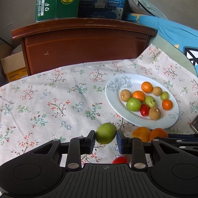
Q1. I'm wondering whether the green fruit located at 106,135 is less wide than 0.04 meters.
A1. yes

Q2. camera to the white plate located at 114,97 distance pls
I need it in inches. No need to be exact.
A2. about 10 inches

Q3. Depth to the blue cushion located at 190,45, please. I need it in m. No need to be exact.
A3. about 0.25 meters

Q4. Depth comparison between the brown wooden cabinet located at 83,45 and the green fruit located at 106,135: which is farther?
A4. the brown wooden cabinet

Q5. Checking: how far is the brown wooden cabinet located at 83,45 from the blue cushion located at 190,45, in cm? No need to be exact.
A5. about 34 centimeters

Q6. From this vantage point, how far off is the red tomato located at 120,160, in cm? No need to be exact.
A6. about 16 centimeters

